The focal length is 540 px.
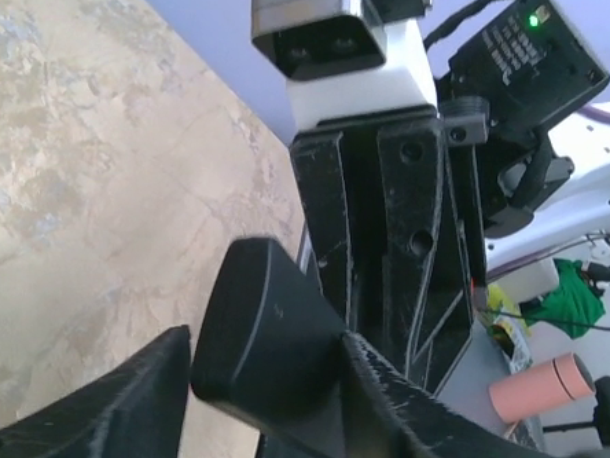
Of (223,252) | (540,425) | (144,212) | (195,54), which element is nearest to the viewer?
(144,212)

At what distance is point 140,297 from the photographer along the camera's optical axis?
1.325 ft

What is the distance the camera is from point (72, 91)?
18.25 inches

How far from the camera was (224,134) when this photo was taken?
625 millimetres

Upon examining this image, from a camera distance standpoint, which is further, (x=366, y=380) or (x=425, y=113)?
(x=425, y=113)

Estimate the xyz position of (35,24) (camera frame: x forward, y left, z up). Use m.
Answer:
(0.471, 0.237, 0.180)

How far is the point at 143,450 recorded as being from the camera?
3.88 inches

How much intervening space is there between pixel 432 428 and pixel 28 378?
0.969ft

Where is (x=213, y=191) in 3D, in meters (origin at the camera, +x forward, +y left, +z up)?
(0.548, 0.093, 0.037)

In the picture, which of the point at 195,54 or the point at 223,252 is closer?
the point at 223,252

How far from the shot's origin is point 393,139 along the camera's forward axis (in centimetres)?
19.6

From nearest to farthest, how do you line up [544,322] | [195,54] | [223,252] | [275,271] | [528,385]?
[275,271] < [223,252] < [195,54] < [528,385] < [544,322]

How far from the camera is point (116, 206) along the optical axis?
433 mm

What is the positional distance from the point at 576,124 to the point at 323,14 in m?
0.255

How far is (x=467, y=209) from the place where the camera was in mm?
226

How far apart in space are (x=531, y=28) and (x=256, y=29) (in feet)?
0.439

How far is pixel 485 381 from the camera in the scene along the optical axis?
2.687ft

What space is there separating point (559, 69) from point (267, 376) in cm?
20.6

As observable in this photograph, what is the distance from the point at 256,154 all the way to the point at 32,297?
369mm

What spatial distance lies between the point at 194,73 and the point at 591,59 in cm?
48.9

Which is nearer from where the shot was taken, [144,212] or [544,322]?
[144,212]

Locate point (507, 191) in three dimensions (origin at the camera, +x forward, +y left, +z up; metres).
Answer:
(0.320, -0.120, 0.022)

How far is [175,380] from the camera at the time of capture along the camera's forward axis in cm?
12.6
